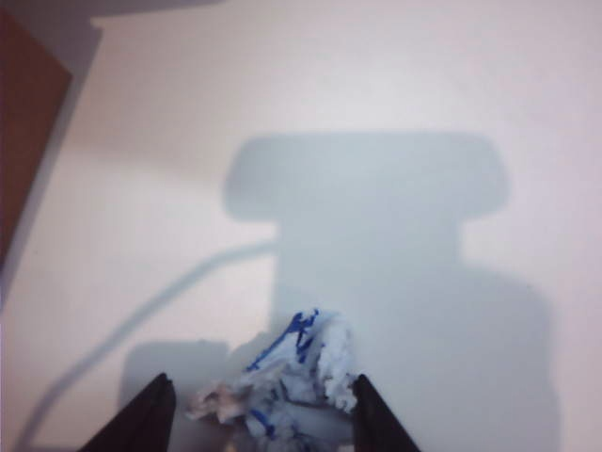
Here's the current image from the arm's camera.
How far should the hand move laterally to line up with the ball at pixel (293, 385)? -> 0.005 m to the right or so.
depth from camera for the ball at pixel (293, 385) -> It's roughly 0.110 m from the lens.
